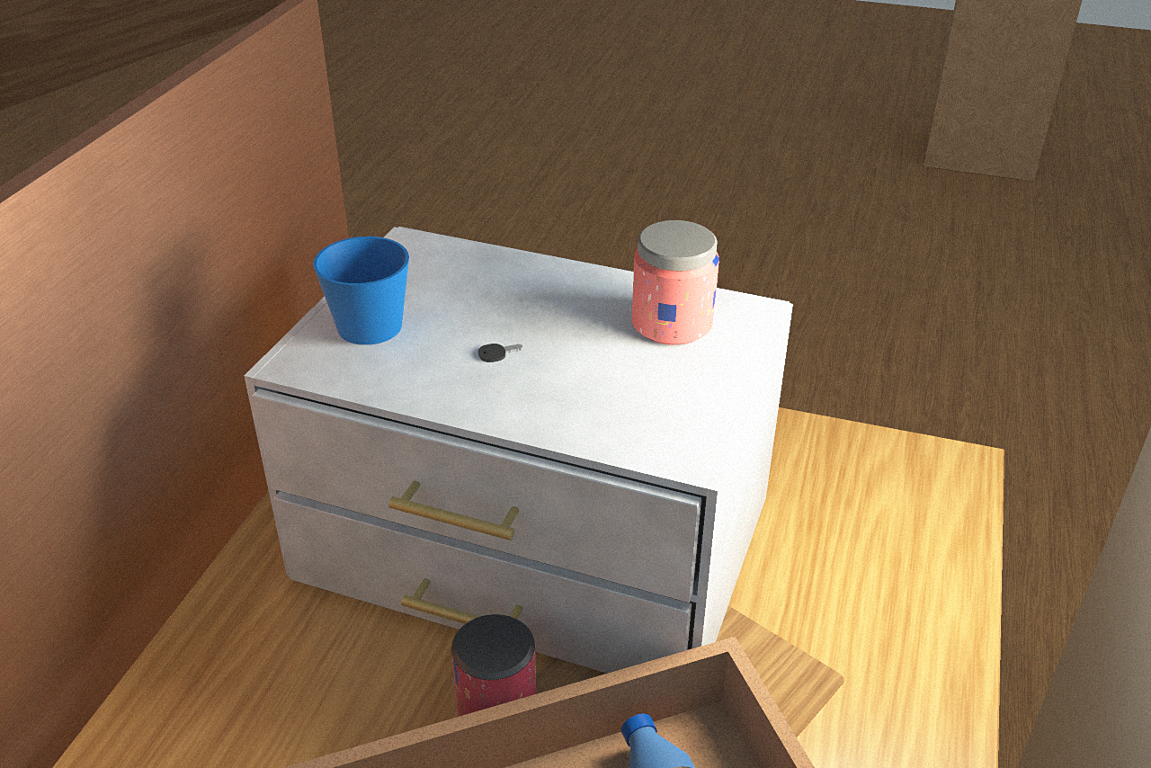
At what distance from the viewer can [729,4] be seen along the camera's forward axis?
15.819 feet

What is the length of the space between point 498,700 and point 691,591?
195 millimetres

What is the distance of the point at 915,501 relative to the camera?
132.7 centimetres

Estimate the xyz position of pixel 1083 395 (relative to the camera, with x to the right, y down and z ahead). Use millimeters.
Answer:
(1182, 26, 2670)

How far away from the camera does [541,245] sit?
3.212 m

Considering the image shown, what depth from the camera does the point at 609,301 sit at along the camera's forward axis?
1174mm

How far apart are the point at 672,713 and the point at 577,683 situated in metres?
0.114

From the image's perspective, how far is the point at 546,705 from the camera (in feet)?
3.303

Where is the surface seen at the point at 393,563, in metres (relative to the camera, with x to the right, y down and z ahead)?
(-0.180, 0.177, 1.134)

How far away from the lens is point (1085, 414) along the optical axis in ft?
8.575

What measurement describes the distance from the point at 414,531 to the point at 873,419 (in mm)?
1708

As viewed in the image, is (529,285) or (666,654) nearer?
(666,654)

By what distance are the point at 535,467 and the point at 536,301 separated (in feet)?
0.797

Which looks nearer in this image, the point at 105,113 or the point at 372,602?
the point at 372,602

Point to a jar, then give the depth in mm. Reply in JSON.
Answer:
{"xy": [674, 282], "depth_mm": 1063}

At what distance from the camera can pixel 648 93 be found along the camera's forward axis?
13.355 ft

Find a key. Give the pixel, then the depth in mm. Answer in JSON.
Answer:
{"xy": [496, 352], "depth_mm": 1096}

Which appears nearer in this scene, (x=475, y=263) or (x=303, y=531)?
(x=303, y=531)

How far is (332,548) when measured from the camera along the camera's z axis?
3.788ft
